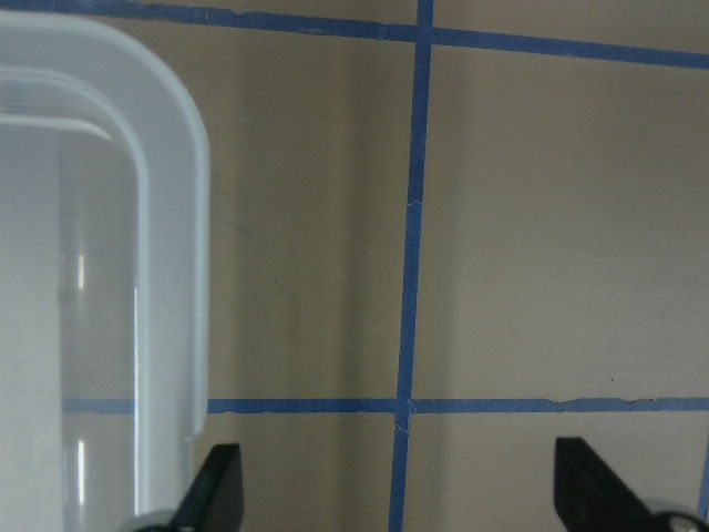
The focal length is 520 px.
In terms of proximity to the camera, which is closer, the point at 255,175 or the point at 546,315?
the point at 255,175

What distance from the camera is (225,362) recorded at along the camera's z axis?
32.8cm

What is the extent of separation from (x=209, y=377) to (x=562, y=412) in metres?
0.24

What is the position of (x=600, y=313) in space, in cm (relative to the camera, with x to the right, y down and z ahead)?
(16.8, 3.2, 35.5)

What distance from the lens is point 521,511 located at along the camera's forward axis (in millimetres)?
370

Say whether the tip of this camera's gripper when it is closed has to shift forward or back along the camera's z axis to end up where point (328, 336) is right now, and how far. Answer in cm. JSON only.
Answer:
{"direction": "forward", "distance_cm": 17.3}

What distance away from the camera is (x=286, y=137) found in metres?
0.31

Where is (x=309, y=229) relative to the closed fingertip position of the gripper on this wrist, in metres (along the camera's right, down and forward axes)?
(-0.041, -0.080, 0.162)

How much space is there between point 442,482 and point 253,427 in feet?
0.45

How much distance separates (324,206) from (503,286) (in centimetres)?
13.0

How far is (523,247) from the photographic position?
0.34 meters

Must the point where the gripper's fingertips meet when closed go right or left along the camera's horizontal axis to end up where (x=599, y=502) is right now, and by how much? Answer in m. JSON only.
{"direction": "right", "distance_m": 0.044}

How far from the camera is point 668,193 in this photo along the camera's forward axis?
34.8cm

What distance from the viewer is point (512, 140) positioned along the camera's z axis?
1.082ft

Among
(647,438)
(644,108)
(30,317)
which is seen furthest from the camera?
(647,438)

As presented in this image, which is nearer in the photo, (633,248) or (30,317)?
(30,317)

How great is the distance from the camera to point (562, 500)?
141 millimetres

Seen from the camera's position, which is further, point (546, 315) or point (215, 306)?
point (546, 315)

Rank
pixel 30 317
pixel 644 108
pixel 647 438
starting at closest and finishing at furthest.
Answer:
pixel 30 317, pixel 644 108, pixel 647 438

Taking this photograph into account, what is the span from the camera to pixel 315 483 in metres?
0.35

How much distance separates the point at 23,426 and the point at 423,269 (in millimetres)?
268

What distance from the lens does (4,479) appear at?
1.050 ft

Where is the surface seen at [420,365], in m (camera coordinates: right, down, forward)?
(0.042, 0.066, 0.344)

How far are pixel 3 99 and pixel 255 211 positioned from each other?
152 mm

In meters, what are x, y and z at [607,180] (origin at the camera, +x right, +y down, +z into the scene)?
(0.166, -0.057, 0.342)

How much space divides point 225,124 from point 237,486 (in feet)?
0.74

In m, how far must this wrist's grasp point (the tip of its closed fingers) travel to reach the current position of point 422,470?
0.21
